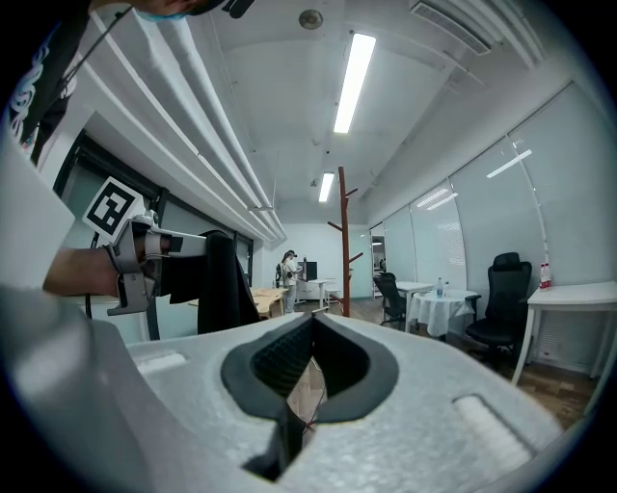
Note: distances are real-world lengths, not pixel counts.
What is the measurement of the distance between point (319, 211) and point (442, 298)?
14.170ft

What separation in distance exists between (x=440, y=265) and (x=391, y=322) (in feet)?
4.39

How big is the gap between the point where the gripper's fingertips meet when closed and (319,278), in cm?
467.2

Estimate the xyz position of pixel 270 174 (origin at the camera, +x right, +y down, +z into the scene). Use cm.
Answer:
(-100.4, -172.6, 339.4)

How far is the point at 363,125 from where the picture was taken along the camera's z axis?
2111 millimetres

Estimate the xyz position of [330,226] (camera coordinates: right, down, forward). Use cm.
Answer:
(67.7, -58.0, 497.6)

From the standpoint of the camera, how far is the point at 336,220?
16.515ft

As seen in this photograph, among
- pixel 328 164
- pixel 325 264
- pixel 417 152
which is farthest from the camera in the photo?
pixel 325 264

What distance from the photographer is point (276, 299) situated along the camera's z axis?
1.66 metres

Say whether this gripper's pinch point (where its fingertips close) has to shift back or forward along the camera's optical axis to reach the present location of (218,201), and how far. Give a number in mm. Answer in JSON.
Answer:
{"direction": "forward", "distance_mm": 1592}

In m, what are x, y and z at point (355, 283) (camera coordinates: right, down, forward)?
(1.497, 1.344, 4.686)

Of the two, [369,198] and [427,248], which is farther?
[369,198]

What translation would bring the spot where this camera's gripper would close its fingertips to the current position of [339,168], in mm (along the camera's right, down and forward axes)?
(197, -538, 773)

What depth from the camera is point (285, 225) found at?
4.89 meters

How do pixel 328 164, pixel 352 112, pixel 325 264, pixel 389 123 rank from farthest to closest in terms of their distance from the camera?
pixel 325 264
pixel 328 164
pixel 389 123
pixel 352 112

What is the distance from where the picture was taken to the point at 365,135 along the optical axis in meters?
2.33

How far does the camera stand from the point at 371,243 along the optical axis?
4.91 meters

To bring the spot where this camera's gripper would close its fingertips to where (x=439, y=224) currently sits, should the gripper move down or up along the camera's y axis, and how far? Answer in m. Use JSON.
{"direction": "up", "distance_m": 0.372}

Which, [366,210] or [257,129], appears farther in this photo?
[366,210]

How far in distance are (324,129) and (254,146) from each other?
137.1 cm

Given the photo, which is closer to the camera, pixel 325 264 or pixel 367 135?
pixel 367 135

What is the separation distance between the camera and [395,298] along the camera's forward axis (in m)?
2.05

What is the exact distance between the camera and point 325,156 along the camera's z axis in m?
2.98

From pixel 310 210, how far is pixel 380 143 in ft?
9.95

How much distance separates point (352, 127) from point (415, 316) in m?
3.12

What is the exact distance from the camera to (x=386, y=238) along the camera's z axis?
382.5 cm

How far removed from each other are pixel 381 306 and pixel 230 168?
4.46 metres
